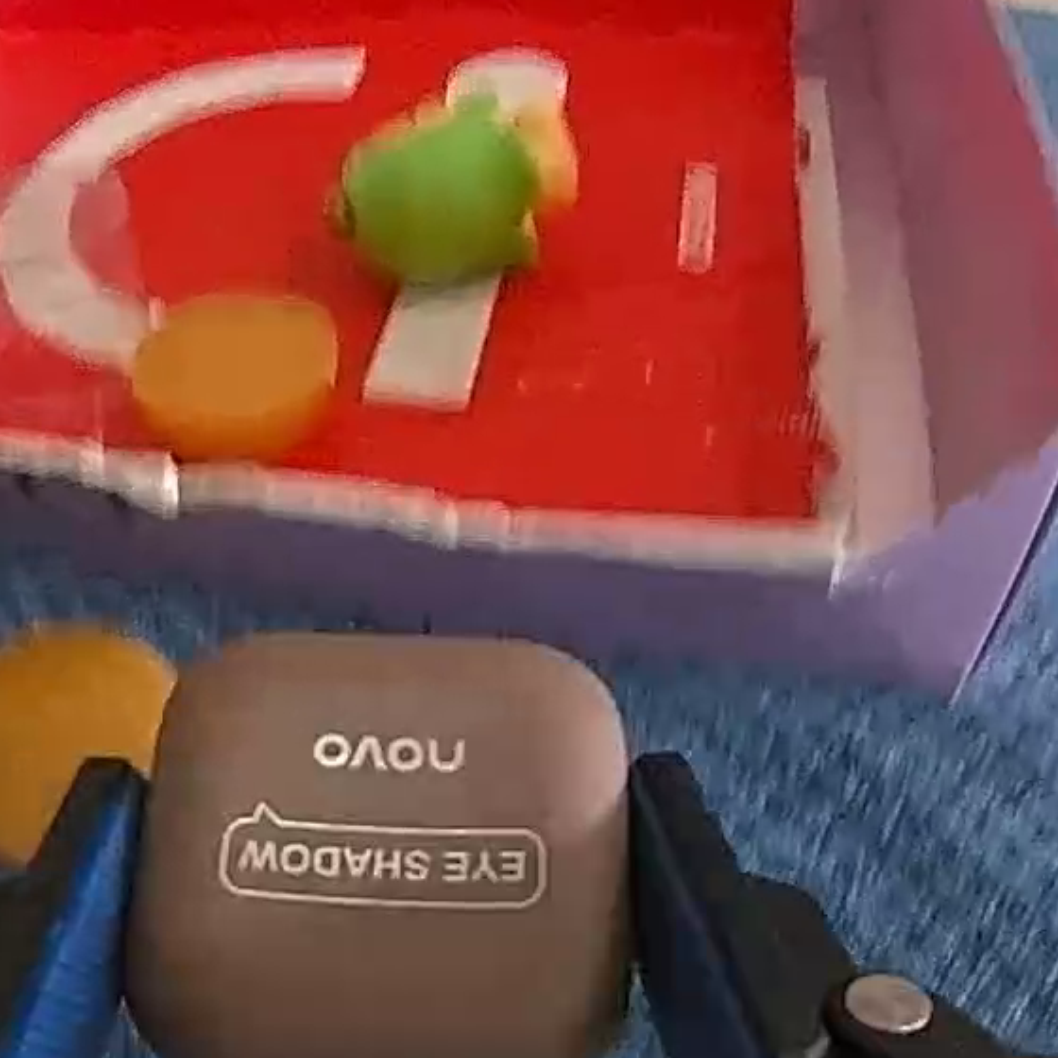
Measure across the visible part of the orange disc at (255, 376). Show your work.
Real span: about 3.7 cm
Edge pixels: (131, 372), (338, 379)
Span in the image = sqrt((338 - 131)^2 + (379 - 372)^2) = 207 px
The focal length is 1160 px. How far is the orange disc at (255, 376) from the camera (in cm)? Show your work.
Depth = focal length * real span / span in the image = 1160 * 3.7 / 207 = 20.7 cm
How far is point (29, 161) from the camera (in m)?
0.29
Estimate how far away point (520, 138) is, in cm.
21.2
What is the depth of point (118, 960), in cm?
9.1
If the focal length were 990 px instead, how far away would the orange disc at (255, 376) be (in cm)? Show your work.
Depth = focal length * real span / span in the image = 990 * 3.7 / 207 = 17.7 cm
